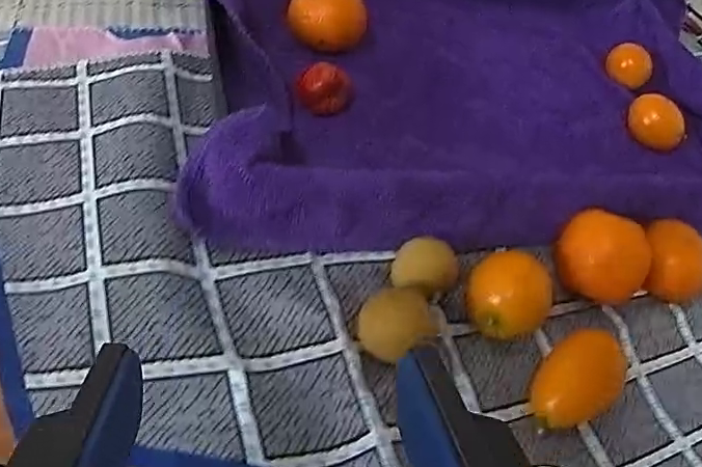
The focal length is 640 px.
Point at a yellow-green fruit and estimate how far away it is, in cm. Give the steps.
Location: (397, 322)
Edge pixels: (362, 343), (426, 300)
Size in pixels = sqrt((426 - 362)**2 + (343 - 300)**2) = 77 px
Physical size ~ 2.7 cm
Distance = focal length * physical size / size in pixels = 640 * 2.7 / 77 = 22.4 cm
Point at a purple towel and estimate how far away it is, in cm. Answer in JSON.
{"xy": [484, 126], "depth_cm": 31.3}
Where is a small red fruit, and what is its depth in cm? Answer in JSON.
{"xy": [322, 88], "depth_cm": 28.6}
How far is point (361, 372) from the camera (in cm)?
20.9
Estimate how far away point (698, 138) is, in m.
0.340
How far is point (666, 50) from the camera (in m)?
0.375
